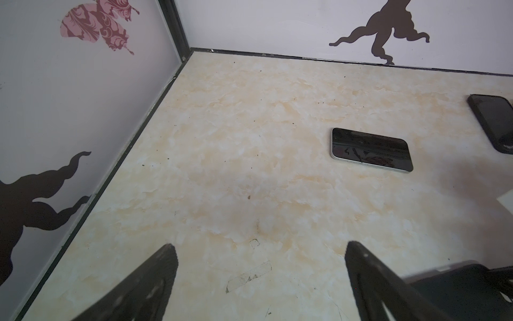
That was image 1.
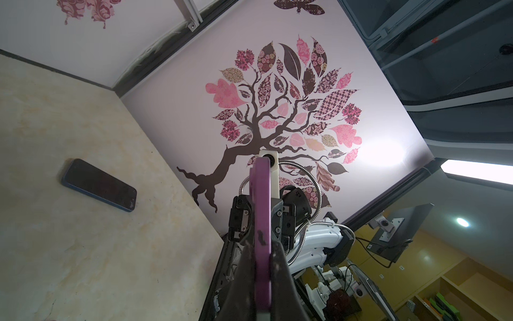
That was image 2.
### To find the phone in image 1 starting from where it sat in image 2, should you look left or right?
right

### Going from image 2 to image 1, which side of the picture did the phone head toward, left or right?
right

